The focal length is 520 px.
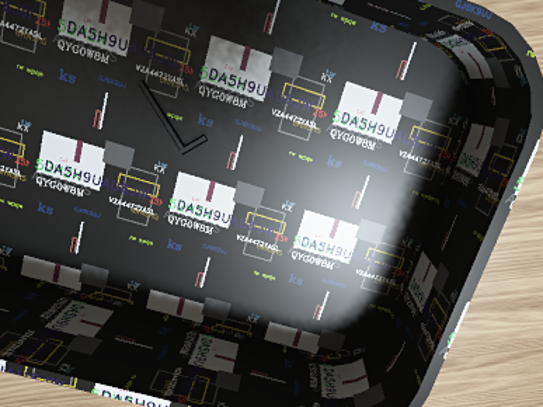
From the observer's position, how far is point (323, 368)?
287mm

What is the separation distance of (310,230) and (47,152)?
14.3 cm

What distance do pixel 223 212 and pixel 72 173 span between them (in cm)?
8.1

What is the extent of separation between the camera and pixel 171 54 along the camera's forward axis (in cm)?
27.1

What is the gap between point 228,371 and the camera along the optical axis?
0.854 feet

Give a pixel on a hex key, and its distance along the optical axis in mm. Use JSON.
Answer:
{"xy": [167, 122], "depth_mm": 275}

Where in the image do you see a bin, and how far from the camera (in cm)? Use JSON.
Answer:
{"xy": [216, 240], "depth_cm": 29.1}

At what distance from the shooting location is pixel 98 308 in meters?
0.288

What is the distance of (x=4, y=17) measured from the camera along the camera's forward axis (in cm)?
27.2

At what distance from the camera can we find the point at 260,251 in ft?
0.955

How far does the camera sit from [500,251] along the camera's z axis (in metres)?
0.287

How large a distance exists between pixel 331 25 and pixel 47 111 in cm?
14.9

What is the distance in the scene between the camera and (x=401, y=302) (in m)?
0.280

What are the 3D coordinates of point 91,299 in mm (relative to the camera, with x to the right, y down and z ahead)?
(-99, 54, 295)

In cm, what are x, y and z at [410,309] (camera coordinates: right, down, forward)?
(7.3, 5.5, 26.3)
